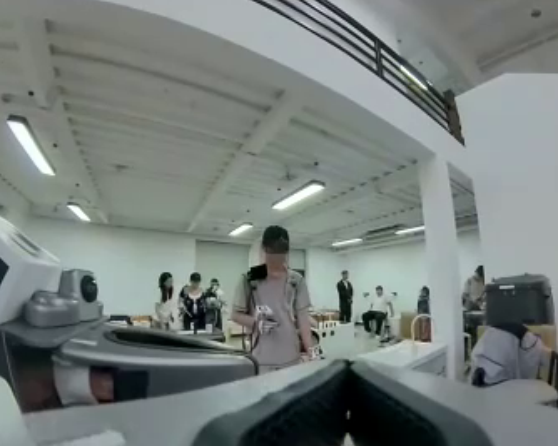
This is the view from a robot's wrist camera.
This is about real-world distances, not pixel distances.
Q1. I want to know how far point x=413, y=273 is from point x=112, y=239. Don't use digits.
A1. Six hundred thirty-six centimetres

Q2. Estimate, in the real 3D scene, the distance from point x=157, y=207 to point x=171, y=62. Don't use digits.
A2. Three hundred forty-three centimetres

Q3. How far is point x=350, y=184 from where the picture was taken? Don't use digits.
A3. Three hundred fifty-five centimetres

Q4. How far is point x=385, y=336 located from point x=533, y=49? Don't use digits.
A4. Seven hundred forty-six centimetres

